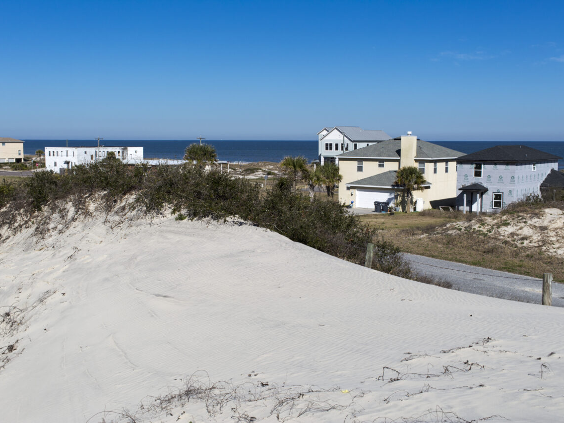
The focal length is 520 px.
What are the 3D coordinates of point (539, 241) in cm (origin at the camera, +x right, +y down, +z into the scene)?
(1261, 145, 2537)

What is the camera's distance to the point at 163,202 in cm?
1754

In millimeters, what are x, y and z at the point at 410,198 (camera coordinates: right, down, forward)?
(10694, -1115, 43182)

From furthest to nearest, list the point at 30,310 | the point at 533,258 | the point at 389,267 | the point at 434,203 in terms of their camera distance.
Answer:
1. the point at 434,203
2. the point at 533,258
3. the point at 389,267
4. the point at 30,310

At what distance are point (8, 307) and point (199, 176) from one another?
292 inches

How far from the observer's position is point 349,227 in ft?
60.4

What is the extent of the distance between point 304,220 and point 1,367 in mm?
9570

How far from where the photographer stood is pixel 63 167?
7218 cm

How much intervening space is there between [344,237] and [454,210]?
28880mm

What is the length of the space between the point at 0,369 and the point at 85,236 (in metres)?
7.90

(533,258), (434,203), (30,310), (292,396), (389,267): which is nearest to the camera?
(292,396)

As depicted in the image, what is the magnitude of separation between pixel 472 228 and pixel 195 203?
18.3 m

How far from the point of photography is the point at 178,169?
1841 centimetres

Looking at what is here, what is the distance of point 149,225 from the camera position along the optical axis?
55.3 feet

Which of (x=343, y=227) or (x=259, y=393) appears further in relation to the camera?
(x=343, y=227)

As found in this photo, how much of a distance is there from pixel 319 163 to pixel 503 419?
6154 cm

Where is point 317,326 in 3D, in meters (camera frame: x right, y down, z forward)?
(0.63, 2.05, 9.23)

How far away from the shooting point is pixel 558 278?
19948mm

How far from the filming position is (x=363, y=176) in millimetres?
48643

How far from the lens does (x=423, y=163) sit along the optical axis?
44.7 metres

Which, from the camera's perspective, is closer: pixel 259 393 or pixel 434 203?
pixel 259 393

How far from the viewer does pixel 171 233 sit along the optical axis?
1594cm
